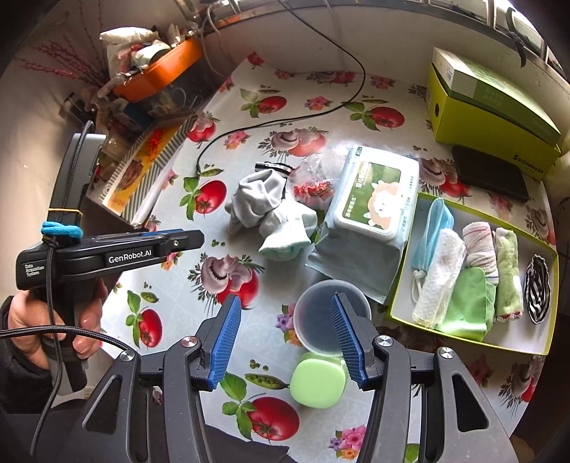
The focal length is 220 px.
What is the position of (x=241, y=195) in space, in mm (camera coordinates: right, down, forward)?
(-57, -61, 277)

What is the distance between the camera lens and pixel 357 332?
8.3cm

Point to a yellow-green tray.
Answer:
(549, 306)

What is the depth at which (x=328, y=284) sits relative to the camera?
19.4 cm

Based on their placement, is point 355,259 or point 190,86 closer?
point 355,259

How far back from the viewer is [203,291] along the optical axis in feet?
0.97

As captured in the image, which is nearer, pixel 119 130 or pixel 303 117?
pixel 303 117

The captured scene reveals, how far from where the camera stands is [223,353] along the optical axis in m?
0.08

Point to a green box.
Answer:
(493,108)

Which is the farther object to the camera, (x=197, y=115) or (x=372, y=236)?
(x=197, y=115)

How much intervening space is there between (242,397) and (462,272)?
304 millimetres

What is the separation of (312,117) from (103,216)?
36.20 inches

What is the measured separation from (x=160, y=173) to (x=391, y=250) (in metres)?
0.51

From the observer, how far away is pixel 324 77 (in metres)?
0.41

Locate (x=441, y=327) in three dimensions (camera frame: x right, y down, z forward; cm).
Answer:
(16.9, 9.2, 17.8)

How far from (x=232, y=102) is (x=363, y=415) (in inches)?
24.12

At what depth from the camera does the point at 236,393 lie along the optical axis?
23.0 centimetres

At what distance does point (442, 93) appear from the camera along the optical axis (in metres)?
0.21

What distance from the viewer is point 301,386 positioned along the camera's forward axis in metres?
0.17

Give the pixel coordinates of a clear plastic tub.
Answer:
(326, 318)

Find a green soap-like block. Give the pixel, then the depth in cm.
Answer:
(319,383), 16.2 cm
